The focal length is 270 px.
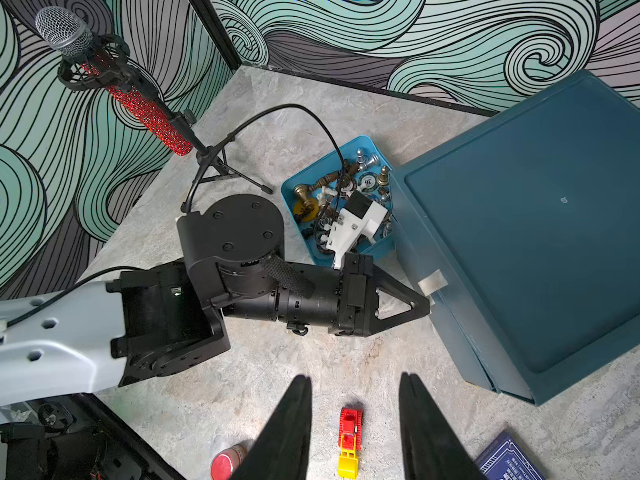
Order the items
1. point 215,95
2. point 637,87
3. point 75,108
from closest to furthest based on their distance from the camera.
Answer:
point 637,87
point 75,108
point 215,95

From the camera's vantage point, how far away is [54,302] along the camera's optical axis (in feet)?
0.670

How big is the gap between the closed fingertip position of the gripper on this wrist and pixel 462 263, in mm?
138

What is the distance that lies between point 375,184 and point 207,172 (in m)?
0.361

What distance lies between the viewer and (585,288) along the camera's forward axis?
0.161 metres

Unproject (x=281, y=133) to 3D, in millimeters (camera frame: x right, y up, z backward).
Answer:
(-79, 213, -588)

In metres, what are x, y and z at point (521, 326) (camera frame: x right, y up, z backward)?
(0.133, -0.053, -0.164)

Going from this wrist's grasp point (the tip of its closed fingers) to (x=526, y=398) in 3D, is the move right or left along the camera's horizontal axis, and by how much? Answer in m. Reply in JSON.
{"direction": "right", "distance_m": 0.119}

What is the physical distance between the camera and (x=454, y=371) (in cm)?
34.9

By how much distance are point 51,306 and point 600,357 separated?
0.351 meters

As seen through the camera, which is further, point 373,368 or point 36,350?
point 373,368

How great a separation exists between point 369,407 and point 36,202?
66.9cm

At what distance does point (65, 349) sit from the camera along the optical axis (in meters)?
0.188

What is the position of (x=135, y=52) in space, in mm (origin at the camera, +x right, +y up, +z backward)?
(-373, 357, -590)

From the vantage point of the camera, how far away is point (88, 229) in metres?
0.633

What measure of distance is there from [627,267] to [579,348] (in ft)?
0.211

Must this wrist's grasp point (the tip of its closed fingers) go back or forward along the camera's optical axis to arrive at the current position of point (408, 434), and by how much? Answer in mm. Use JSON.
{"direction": "back", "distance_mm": 20}

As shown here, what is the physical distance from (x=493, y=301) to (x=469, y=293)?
16 mm

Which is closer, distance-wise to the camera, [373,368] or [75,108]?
[373,368]

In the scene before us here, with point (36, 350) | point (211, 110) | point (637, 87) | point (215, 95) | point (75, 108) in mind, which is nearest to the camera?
point (36, 350)

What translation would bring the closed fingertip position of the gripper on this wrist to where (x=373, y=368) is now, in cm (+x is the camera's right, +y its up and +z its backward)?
(6.7, -12.0, -28.4)

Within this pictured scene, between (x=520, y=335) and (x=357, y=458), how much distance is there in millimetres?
279

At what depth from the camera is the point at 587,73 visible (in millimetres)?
218

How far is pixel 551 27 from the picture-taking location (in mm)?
365

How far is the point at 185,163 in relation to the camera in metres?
0.638

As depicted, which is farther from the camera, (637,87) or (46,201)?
(46,201)

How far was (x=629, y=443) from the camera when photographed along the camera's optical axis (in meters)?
0.275
